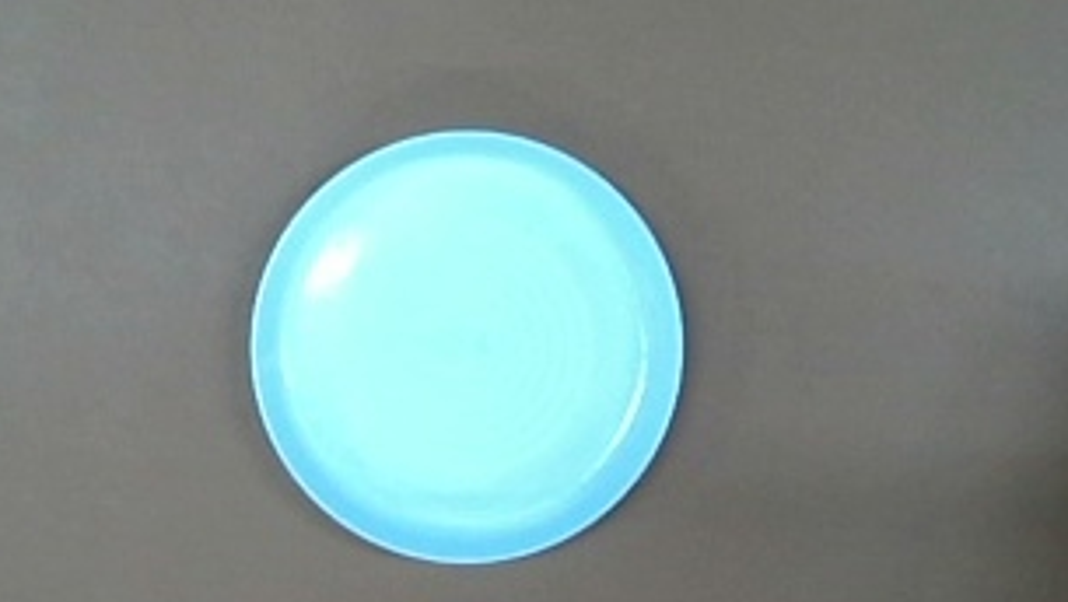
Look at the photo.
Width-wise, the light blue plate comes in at 18 cm.
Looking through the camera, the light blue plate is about 60 cm away.
